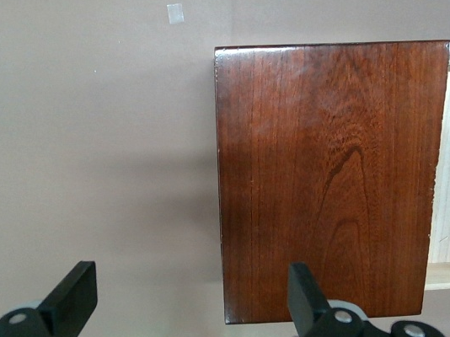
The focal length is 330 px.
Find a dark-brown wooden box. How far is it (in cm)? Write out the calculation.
Location: (329, 128)
Opposite edges: (219, 185), (434, 178)
Apparent size = √((434 − 219)² + (185 − 178)²) = 215 px
True size ≈ 25.2 cm
Distance = focal length × true size / apparent size = 330 × 25.2 / 215 = 38.7 cm
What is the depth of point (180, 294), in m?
0.642
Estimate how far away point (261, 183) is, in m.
0.379
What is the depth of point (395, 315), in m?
0.419
